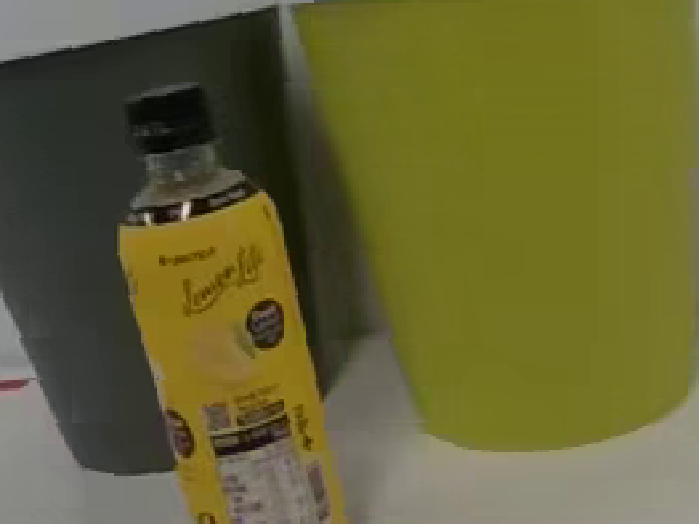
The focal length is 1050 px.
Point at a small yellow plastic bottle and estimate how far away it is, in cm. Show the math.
Pixel: (235, 379)
Opposite edges: (158, 390), (308, 355)
Size in the image = sqrt((308 - 158)**2 + (390 - 355)**2) = 154 px
Real size ~ 6.0 cm
Depth = focal length * real size / size in the image = 1050 * 6.0 / 154 = 40.9 cm
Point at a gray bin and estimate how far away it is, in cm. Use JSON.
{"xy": [99, 238], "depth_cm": 51.1}
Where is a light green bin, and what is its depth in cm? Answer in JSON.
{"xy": [527, 184], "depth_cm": 46.0}
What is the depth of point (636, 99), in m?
0.46
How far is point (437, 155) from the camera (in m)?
0.46
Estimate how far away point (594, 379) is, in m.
0.50
